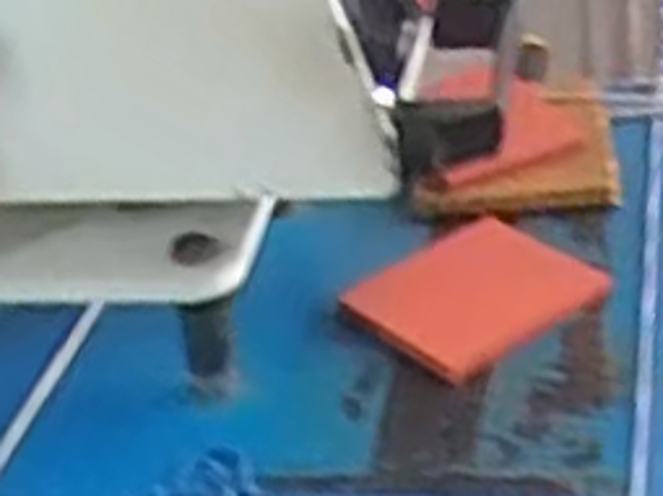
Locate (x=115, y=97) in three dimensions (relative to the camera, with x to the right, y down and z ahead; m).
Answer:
(-0.081, -0.057, 0.621)

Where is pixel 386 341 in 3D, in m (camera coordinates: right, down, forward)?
(0.023, 0.040, 0.704)

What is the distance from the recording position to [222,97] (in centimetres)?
61.0

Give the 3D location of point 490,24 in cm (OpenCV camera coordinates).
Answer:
(7.0, -9.9, 73.4)

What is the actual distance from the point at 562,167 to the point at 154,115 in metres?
0.255

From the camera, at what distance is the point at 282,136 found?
2.024 feet

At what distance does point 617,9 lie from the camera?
2.090 meters

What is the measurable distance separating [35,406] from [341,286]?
0.155 meters

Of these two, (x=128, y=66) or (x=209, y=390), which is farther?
(x=209, y=390)

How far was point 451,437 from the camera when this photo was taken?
25.76 inches

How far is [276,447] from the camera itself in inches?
25.69

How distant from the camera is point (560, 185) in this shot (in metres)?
0.797

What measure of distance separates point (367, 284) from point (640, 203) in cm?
14.5

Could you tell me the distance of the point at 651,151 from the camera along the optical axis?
0.832 metres

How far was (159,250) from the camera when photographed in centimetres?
66.7

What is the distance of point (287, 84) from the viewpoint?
0.601m

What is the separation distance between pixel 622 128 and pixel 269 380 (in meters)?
0.264

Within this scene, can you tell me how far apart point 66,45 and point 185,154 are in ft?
0.202

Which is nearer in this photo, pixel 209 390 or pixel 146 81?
pixel 146 81

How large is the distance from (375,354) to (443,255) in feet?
0.227
